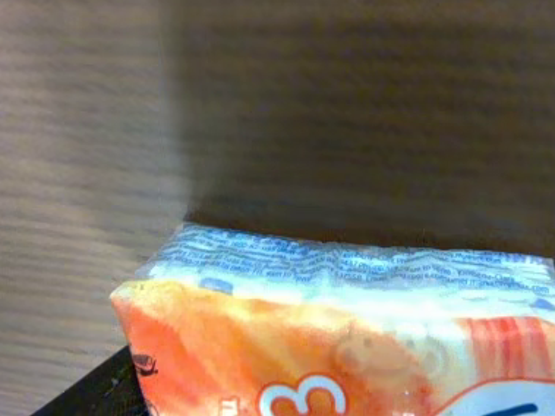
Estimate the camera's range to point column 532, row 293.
7.1 centimetres.
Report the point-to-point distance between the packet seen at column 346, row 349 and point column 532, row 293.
3.1 centimetres.
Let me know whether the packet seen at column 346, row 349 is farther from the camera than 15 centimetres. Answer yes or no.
No.
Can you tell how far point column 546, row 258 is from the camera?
8.5 centimetres.
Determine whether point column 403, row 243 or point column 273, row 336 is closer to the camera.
Point column 273, row 336.
